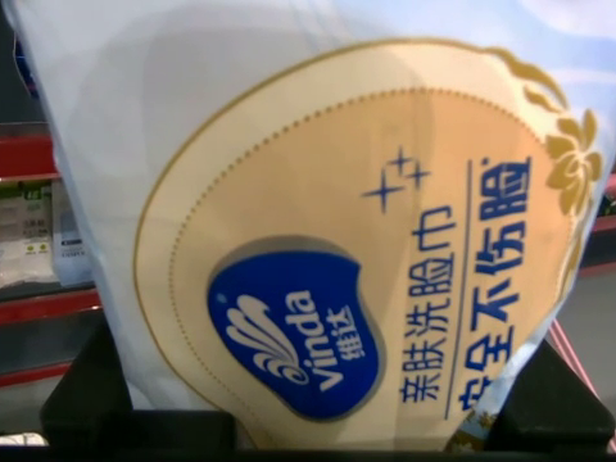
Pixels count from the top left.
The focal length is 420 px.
Estimate depth: the spot at pixel (17,372). I need it in cm. Number only.
Answer: 86.6
Of the spot at pixel (46,154) and the spot at pixel (7,312), is the latter farther from the camera? Return a boolean.
Answer: True
Which of the spot at pixel (71,321) and the spot at pixel (4,311) is at the greater distance from the camera?
Answer: spot at pixel (71,321)
In this picture, how far from the camera is the spot at pixel (7,148) in cm? Number only.
Answer: 30.7
Distance between the spot at pixel (71,321) and the spot at pixel (4,311) please
I need it in cm. Number only.
Answer: 36.8
